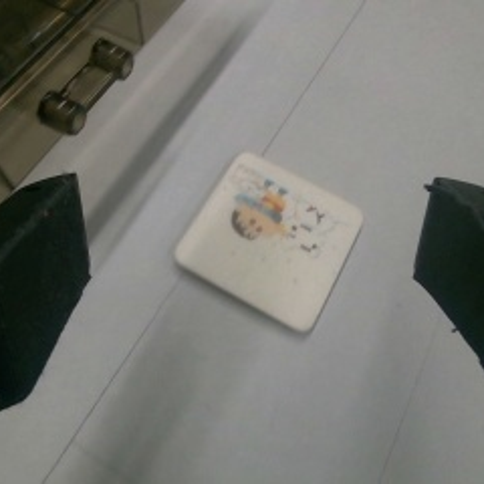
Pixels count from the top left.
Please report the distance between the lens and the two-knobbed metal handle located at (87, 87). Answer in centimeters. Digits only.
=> 13.2
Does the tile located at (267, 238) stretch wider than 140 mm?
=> No.
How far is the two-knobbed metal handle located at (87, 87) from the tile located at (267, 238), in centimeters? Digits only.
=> 8.1
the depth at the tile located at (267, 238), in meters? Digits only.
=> 0.167
